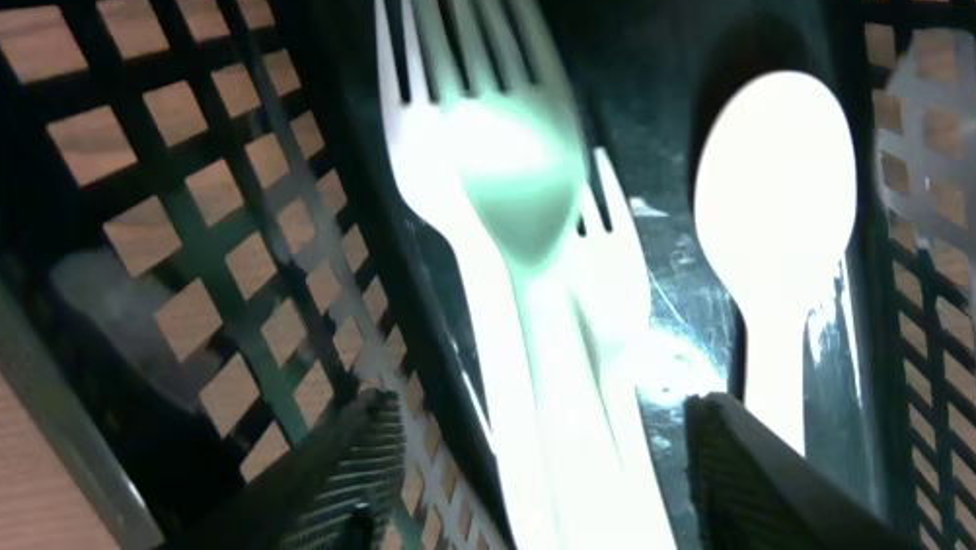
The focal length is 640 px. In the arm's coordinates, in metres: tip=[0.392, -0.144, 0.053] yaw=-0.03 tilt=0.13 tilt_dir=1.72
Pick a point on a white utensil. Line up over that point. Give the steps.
White utensil: pixel (776, 172)
Going straight down, the gripper lands at: (539, 259)
Error right in the picture ≈ 0.050 m
Error up in the picture ≈ 0.026 m
Picture right, in the arm's axes = (cos(yaw), sin(yaw)) = (cos(-0.03), sin(-0.03)) = (1.000, -0.030)
Picture up, in the arm's axes = (-sin(yaw), cos(yaw)) = (0.030, 1.000)
Move = error right × picture right + error up × picture up = 0.050 × (1.000, -0.030) + 0.026 × (0.030, 1.000) = (0.051, 0.024) m
Goal = tip + move = (0.392, -0.144) + (0.051, 0.024) = (0.443, -0.120) m
Distance to move = √(0.051² + 0.024²) = 0.056 m
Lined up before moving (within 0.02 m)? 0.056 ≥ 0.02, so no
